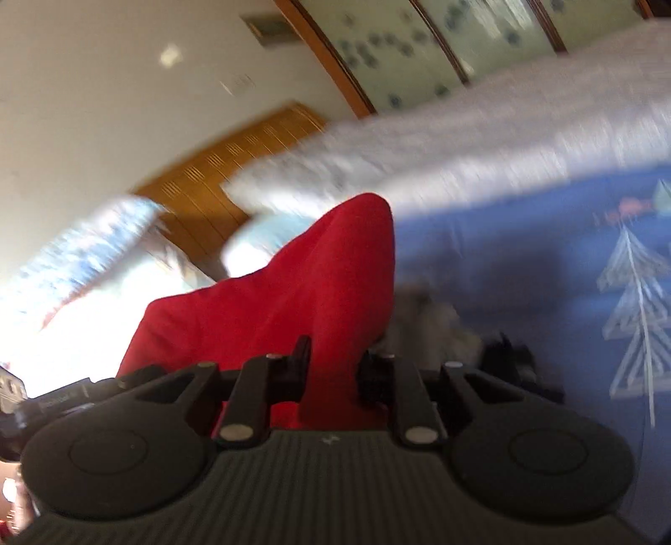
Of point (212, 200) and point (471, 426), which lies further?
point (212, 200)

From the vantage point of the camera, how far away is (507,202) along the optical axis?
45.4cm

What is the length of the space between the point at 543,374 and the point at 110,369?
0.79 meters

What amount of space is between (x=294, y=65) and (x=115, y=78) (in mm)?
1033

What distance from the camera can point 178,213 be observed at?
100.3 cm

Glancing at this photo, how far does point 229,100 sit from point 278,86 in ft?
1.09

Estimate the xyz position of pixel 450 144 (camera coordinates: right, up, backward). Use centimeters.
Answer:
(28.6, 29.5, -69.2)

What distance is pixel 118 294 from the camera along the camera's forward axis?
0.61 m

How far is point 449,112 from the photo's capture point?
91.9cm

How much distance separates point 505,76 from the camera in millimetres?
853

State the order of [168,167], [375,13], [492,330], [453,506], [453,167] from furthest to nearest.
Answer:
1. [375,13]
2. [168,167]
3. [453,167]
4. [492,330]
5. [453,506]

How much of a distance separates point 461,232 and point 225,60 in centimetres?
146.6

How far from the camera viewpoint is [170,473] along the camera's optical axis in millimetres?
40

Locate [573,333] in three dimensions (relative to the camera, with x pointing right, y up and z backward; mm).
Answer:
(230, -65, -230)

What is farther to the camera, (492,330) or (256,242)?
(256,242)

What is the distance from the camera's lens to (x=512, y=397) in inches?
2.65

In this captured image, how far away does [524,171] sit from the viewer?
0.45m

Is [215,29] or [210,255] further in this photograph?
[215,29]

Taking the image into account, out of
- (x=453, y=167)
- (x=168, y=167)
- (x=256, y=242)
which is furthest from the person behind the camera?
(x=168, y=167)

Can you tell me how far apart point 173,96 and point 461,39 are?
1.49 m

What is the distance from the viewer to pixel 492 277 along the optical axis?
36.1 cm

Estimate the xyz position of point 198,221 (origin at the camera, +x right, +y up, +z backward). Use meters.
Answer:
(-0.482, 0.156, -1.045)

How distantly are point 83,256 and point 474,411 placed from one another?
775mm
